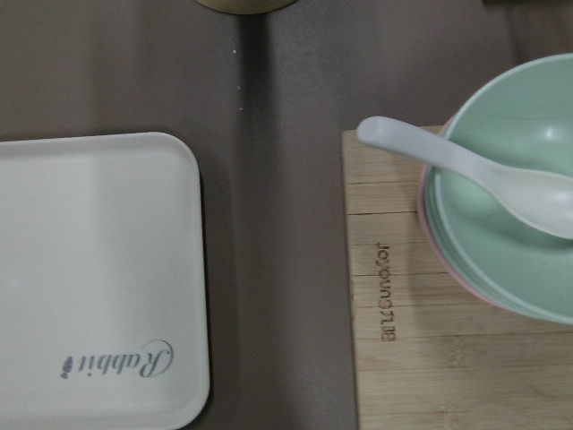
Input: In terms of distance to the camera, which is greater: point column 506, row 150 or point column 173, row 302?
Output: Point column 173, row 302.
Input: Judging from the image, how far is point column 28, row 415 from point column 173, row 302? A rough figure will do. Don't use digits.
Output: Five inches.
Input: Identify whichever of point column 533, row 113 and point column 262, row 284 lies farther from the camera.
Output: Point column 262, row 284.
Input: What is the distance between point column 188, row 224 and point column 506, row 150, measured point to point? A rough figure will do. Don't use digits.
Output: Nine inches.
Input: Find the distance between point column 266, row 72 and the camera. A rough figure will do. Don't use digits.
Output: Thirteen inches.
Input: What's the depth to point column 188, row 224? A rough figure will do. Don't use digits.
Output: Twelve inches.
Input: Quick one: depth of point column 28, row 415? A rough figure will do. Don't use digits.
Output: Twelve inches.
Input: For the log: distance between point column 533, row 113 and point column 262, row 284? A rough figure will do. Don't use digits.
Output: Eight inches.
